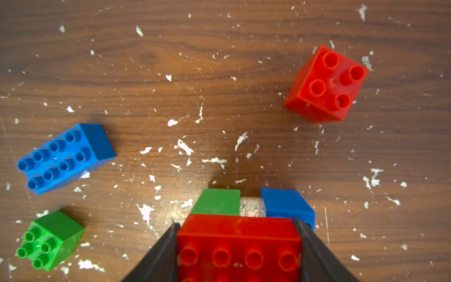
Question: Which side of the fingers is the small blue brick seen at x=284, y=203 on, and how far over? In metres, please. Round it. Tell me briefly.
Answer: Looks like 0.04 m right.

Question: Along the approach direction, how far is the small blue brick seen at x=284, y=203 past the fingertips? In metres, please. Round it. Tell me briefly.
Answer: 0.02 m.

